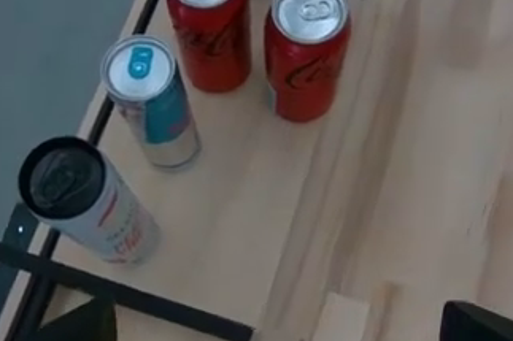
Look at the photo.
If I exchange the positions of the blue-topped can at (142, 78) and the red cola can at (308, 27), which way does the blue-topped can at (142, 78) travel in this photo, left or right?
=> Right
If the picture were rotated 90 degrees clockwise, would the red cola can at (308, 27) appear below or above the blue-topped can at (142, 78)?
=> Below
